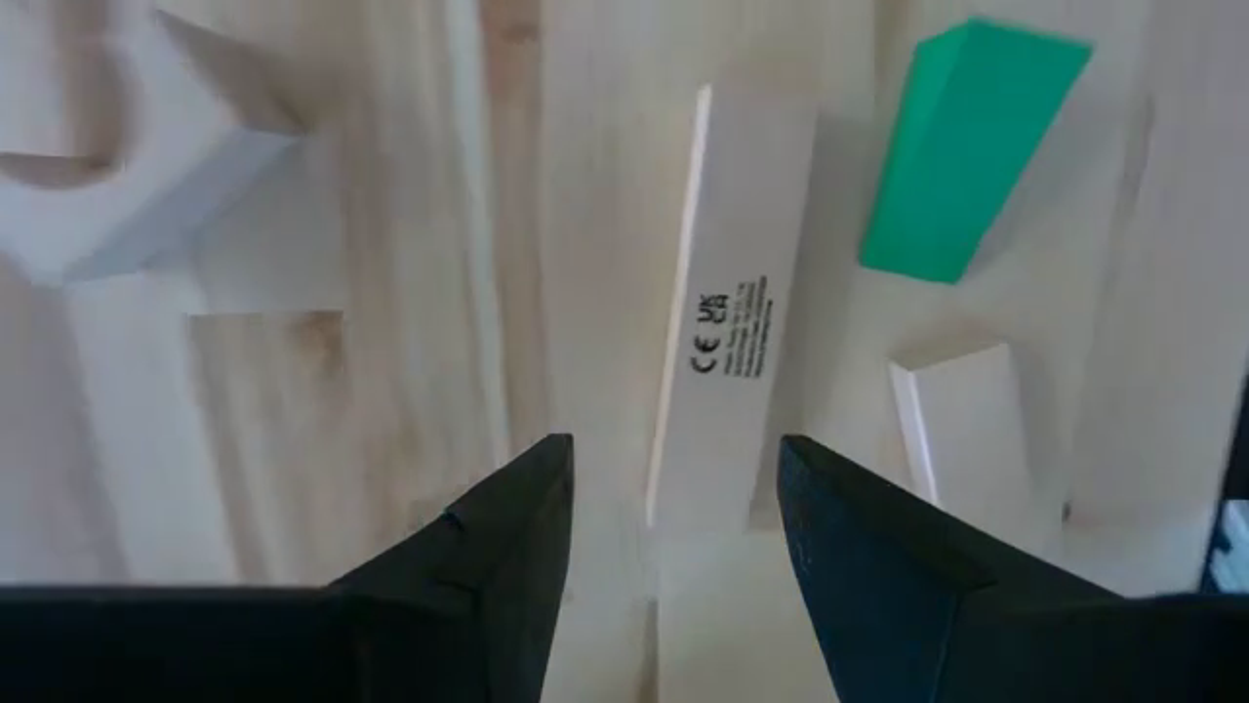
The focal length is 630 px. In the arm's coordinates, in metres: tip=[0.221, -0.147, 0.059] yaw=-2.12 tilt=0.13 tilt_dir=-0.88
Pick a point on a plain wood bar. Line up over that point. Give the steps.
Plain wood bar: pixel (726, 372)
Where the gripper would land: (651, 358)
Gap right in the image ≈ 0.023 m
Gap up in the image ≈ -0.005 m
Image right, in the arm's axes = (cos(yaw), sin(yaw)) = (cos(-2.12), sin(-2.12)) = (-0.522, -0.853)
Image up, in the arm's axes = (-sin(yaw), cos(yaw)) = (0.853, -0.522)
Move = gap right × image right + gap up × image up = 0.023 × (-0.522, -0.853) + (-0.005) × (0.853, -0.522) = (-0.016, -0.017) m
Target = tip + move = (0.221, -0.147) + (-0.016, -0.017) = (0.205, -0.164) m
Distance to move = √((-0.016)² + (-0.017)²) = 0.023 m
Lined up before the move (within 0.02 m)? 0.023 ≥ 0.02, so no
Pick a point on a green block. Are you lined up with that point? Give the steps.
Green block: pixel (968, 145)
Where the gripper would land: (651, 358)
Gap right in the image ≈ 0.081 m
Gap up in the image ≈ 0.060 m
Image right, in the arm's axes = (cos(yaw), sin(yaw)) = (cos(-2.12), sin(-2.12)) = (-0.522, -0.853)
Image up, in the arm's axes = (-sin(yaw), cos(yaw)) = (0.853, -0.522)
Move = gap right × image right + gap up × image up = 0.081 × (-0.522, -0.853) + 0.060 × (0.853, -0.522) = (0.009, -0.100) m
Target = tip + move = (0.221, -0.147) + (0.009, -0.100) = (0.230, -0.247) m
Distance to move = √(0.009² + (-0.100)²) = 0.100 m
Lined up (within 0.02 m)? 0.100 ≥ 0.02, so no
